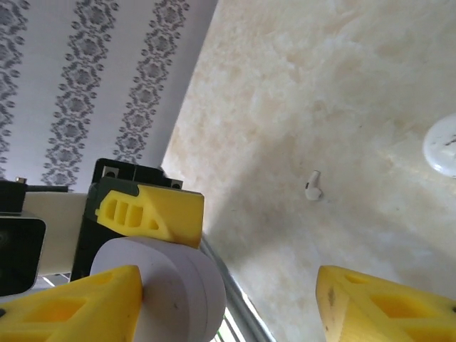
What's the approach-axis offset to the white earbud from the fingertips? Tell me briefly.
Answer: 19.9 cm ahead.
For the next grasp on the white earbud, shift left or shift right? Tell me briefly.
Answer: The answer is right.
